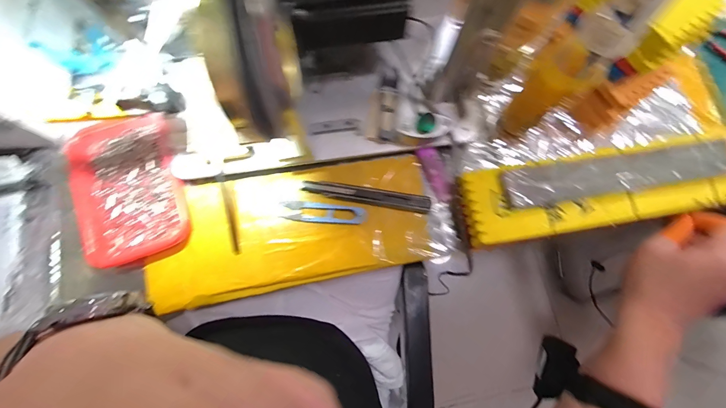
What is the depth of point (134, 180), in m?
0.351
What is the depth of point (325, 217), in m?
0.359
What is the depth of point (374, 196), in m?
0.363
